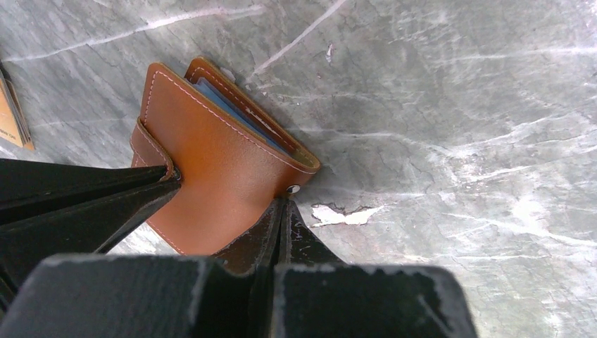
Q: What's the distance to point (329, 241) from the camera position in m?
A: 0.161 metres
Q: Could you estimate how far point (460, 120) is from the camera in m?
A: 0.108 metres
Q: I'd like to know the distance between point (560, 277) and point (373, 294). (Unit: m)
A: 0.142 metres
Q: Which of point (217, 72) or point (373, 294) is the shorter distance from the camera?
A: point (373, 294)
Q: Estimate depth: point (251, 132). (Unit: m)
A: 0.129 metres
